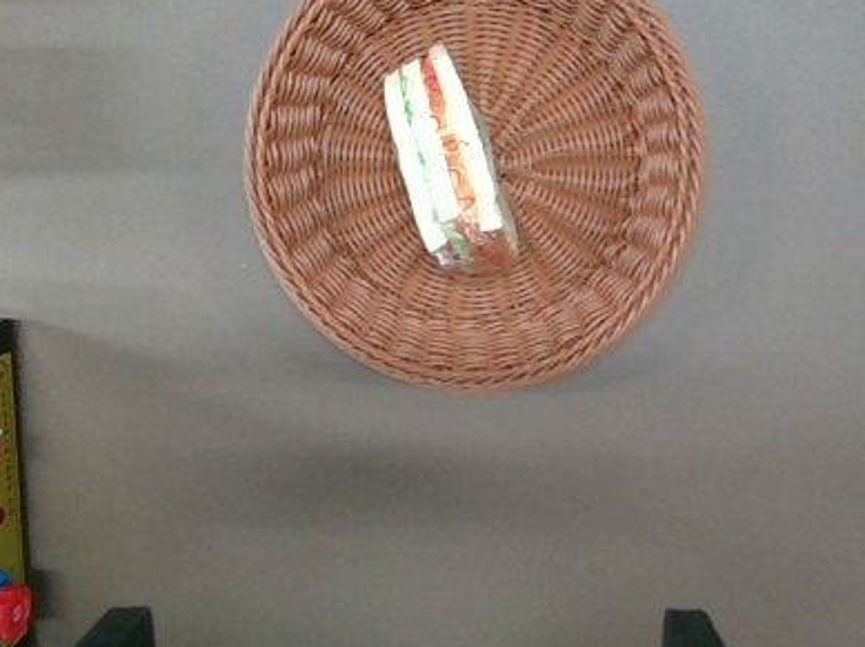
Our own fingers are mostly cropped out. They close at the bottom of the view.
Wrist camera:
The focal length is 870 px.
**Question:** what's the forward distance to the sandwich from the fingertips along the tool axis
(in inches) No need to be exact.
**Answer:** Approximately 14 inches.

**Question:** To get the tool pointing straight at the basket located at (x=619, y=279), which way do I go and by how much in inches? No need to be exact.
**Answer:** 4 inches to the right, then 1 inch up.

**Question:** In the wrist-mounted camera's frame, is an up or a down shift needed to point at the sandwich?
**Answer:** Up.

**Question:** Robot, how far forward along the tool axis is the basket from your fingertips in inches? No need to be exact.
**Answer:** Approximately 17 inches.

